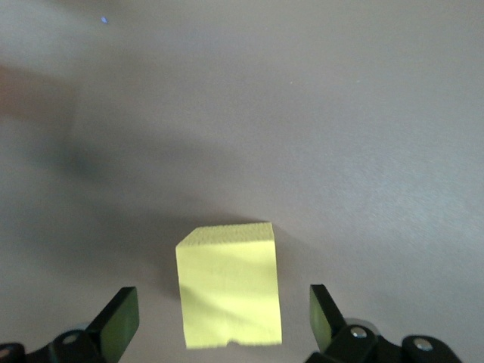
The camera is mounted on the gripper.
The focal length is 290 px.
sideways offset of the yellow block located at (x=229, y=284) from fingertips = Right by 0.1 inches.
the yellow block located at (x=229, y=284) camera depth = 6.8 inches.
